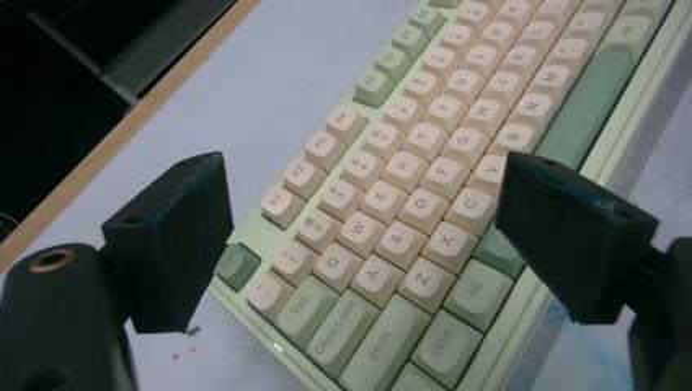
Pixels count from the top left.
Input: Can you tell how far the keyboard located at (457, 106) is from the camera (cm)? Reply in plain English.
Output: Around 17.6cm.
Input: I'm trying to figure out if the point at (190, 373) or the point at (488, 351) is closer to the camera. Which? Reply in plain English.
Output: The point at (488, 351), by the look of it.
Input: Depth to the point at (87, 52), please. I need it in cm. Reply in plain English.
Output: 130.8cm from the camera.
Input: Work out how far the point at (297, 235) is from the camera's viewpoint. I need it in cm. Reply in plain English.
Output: 17.4cm from the camera.
